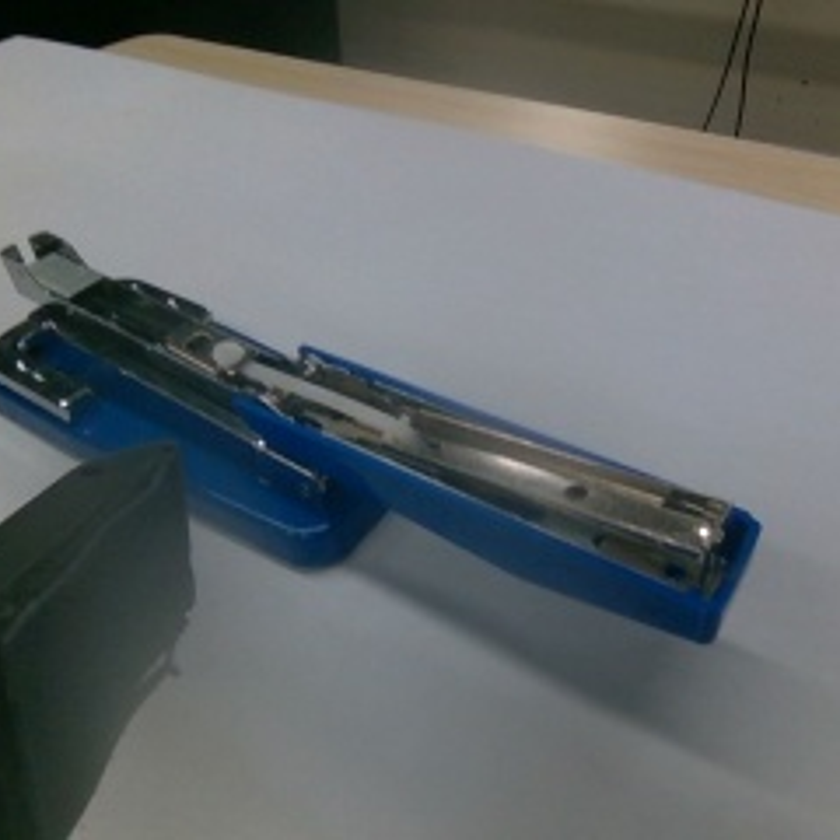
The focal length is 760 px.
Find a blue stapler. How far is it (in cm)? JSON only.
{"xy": [323, 446], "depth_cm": 16.4}
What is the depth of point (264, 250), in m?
0.286
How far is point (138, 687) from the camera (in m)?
0.074
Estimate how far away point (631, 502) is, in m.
0.137
